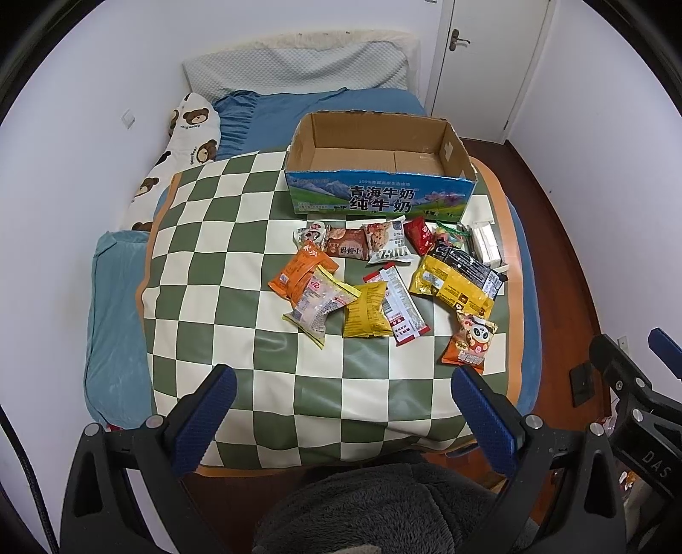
Is the spot at (354, 99) more in the foreground than the empty cardboard milk box @ (380, 164)? Reply YES or NO.
=> NO
Is the bear-print pillow @ (188, 137) more in the foreground than the green-and-white checkered mat @ (222, 264)? Reply YES or NO.
=> NO
Is the spot at (177, 234) more in the foreground than the large yellow-and-black bag @ (458, 279)? Reply YES or NO.
=> NO
Is the yellow packet @ (367, 311) more in the foreground than the spot at (236, 102)? Reply YES or NO.
=> YES
Is the spot at (384, 140) more in the foreground than the orange panda packet @ (469, 339)? Reply YES or NO.
=> NO
Is the spot at (411, 116) more in the foreground than the spot at (248, 79)? Reply YES or NO.
=> YES
